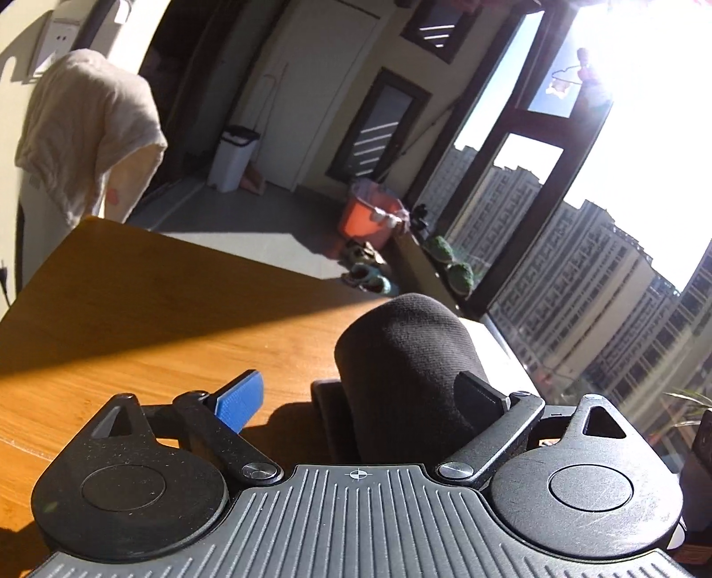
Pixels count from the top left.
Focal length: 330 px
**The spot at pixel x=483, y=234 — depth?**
1.70 m

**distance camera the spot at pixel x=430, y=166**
2.41 m

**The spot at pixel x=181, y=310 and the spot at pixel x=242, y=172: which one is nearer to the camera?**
the spot at pixel x=181, y=310

